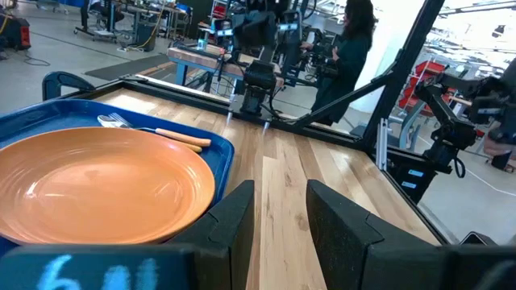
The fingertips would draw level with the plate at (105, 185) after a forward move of 20.4cm.
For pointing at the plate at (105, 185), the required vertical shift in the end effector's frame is down.
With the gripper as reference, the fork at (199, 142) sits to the left.
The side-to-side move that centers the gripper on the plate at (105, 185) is 21.3cm to the left.
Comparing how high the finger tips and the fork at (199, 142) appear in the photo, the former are lower.
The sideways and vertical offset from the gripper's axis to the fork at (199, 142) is 13.2cm to the left and 11.2cm down.
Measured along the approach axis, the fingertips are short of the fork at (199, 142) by 39.4cm.
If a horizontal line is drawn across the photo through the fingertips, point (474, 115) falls above it.
